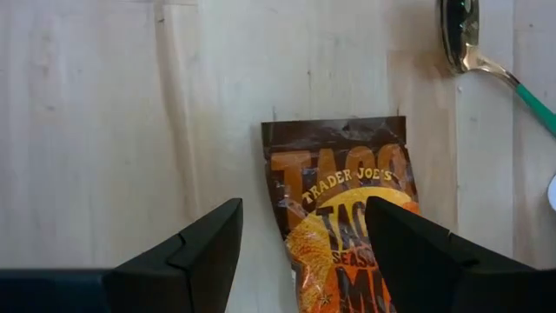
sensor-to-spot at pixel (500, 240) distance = 0.17 meters
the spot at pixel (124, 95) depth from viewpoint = 0.10 meters
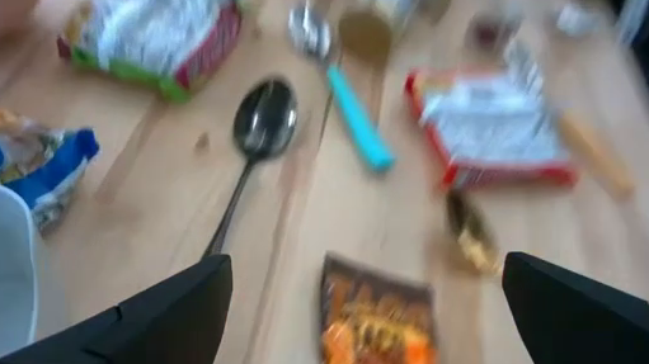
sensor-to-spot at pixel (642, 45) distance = 0.66 meters
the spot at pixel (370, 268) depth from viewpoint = 0.27 meters
